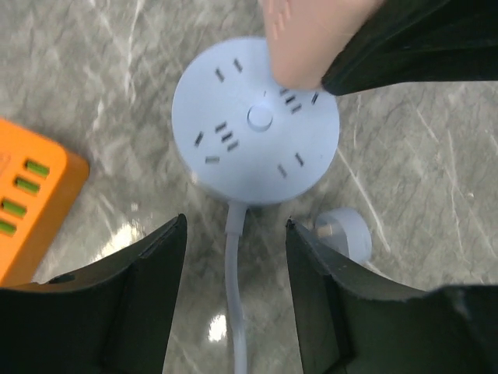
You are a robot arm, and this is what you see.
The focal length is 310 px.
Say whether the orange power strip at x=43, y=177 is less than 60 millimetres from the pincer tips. No
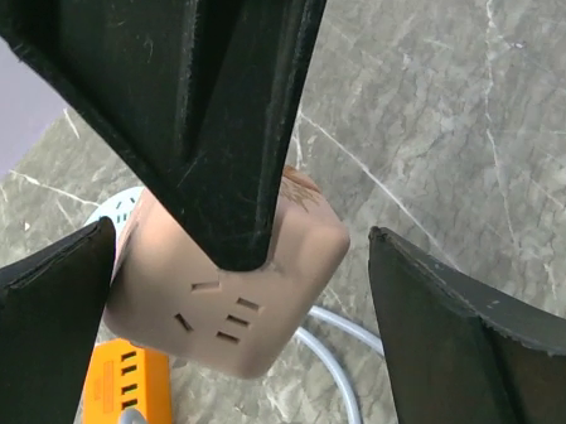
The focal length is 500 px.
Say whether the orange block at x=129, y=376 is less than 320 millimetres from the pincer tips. Yes
